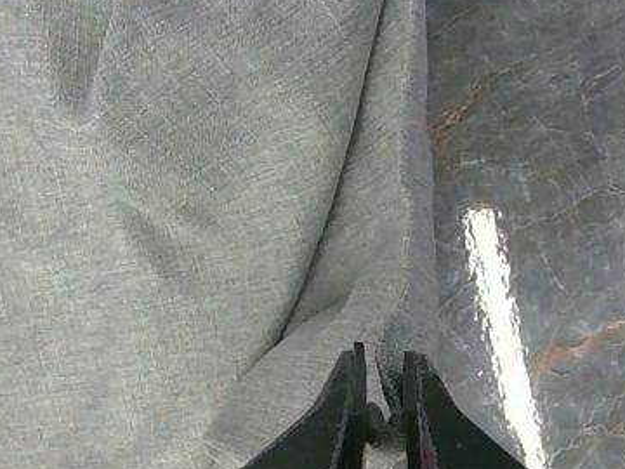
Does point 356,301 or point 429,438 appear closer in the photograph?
point 429,438

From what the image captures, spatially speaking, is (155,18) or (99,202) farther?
(99,202)

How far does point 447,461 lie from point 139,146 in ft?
0.661

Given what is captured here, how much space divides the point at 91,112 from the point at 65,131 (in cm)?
1.4

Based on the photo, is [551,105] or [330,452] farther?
[551,105]

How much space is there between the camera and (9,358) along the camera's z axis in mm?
298

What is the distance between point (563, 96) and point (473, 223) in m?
0.058

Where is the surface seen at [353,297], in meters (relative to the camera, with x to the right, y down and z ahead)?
(0.016, 0.024, 0.256)

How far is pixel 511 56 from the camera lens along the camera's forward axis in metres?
0.248

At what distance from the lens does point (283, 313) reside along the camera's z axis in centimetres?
26.7

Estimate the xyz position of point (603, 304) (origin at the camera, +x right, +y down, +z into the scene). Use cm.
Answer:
(11.5, 2.8, 25.7)

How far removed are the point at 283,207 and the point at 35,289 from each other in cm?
11.0

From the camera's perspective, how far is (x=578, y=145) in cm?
24.9

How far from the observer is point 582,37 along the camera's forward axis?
24.3 cm

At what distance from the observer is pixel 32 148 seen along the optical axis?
0.272 metres

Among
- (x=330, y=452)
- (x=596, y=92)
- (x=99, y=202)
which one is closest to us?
(x=330, y=452)

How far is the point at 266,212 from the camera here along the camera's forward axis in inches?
10.22

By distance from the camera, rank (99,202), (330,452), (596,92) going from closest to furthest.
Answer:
1. (330,452)
2. (596,92)
3. (99,202)

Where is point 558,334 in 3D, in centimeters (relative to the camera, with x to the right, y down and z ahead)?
(9.8, 4.0, 26.2)

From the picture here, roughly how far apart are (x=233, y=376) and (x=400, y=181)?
0.103m

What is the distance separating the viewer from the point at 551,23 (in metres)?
0.244

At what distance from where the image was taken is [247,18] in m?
0.241

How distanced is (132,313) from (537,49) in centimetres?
18.6
